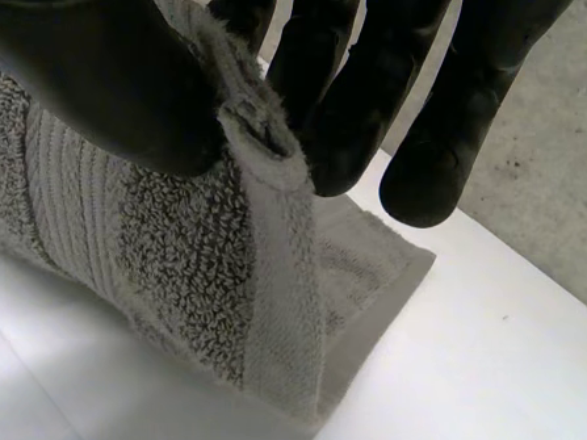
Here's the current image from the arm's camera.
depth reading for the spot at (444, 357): 308 mm
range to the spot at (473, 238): 567 mm
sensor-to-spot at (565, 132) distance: 566 mm
